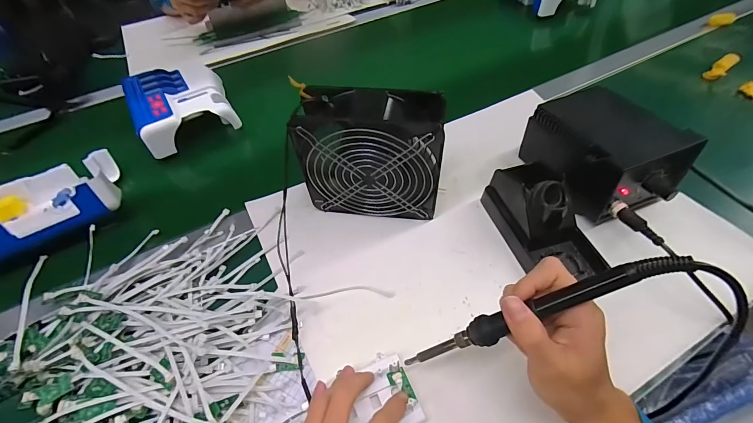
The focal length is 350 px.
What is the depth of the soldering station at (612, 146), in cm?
42.0
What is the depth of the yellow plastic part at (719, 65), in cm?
59.6
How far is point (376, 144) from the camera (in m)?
0.360
